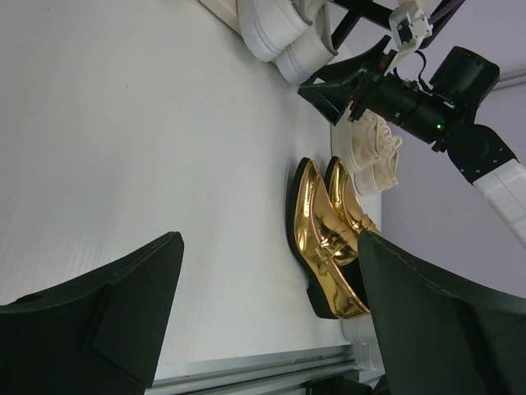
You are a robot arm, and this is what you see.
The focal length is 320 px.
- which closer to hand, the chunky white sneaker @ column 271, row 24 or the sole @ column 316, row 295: chunky white sneaker
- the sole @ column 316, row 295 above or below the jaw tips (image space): below
